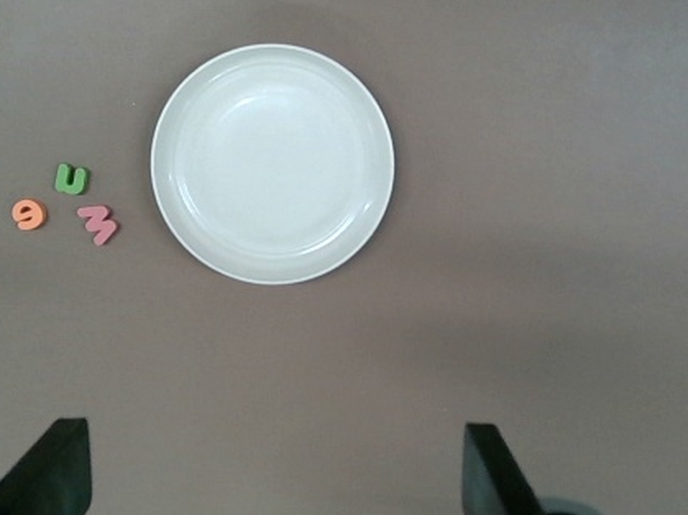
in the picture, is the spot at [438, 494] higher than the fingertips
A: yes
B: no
B
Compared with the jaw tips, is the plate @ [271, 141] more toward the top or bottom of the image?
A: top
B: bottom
A
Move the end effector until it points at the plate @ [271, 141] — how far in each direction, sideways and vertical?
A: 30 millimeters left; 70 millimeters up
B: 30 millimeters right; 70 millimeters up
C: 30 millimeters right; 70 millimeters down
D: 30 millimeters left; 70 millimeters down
A
